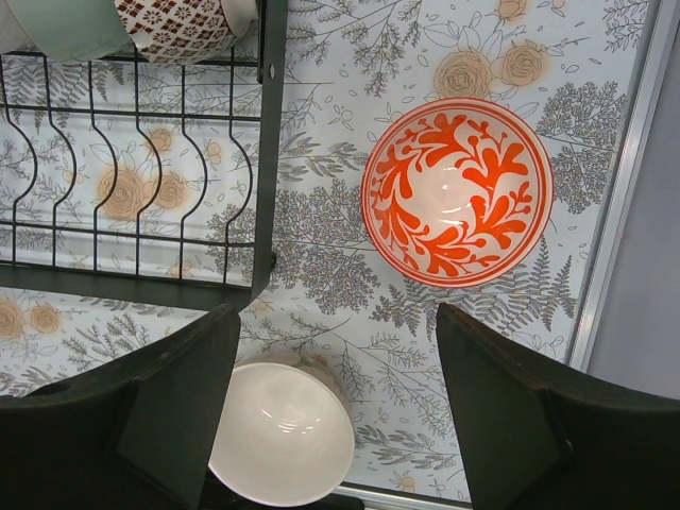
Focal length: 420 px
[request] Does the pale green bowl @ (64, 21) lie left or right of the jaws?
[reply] left
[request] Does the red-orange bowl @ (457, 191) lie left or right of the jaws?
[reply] right
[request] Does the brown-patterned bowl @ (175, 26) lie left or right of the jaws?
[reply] left
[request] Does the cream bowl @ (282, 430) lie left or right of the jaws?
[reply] left
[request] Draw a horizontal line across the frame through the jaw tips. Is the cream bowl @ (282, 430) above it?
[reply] no
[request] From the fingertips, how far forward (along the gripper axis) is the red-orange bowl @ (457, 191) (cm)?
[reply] 15 cm
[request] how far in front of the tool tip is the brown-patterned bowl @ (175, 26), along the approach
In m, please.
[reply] 0.15 m
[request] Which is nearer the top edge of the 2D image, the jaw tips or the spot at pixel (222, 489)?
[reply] the jaw tips
